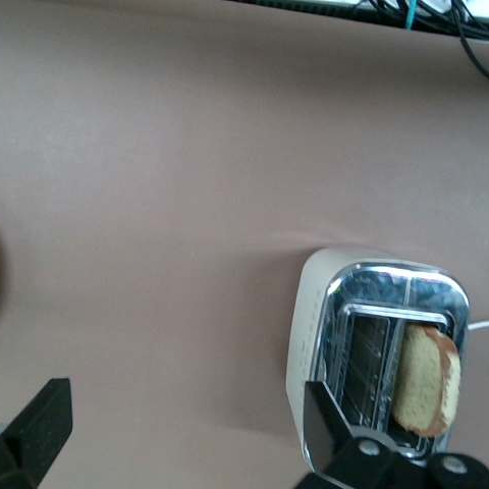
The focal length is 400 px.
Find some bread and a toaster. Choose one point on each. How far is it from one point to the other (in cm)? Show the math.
Bread: pixel (426, 386), depth ≈ 38.3 cm
Toaster: pixel (359, 294), depth ≈ 40.3 cm
Gap across the image ≈ 10.6 cm
Depth gap = 40.3 - 38.3 = 2.0 cm
Total distance = sqrt(gap across the image^2 + depth gap^2) = sqrt(10.6^2 + 2.0^2) = 10.8 cm
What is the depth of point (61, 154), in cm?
58.6
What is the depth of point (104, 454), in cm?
62.4
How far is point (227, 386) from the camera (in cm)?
60.5
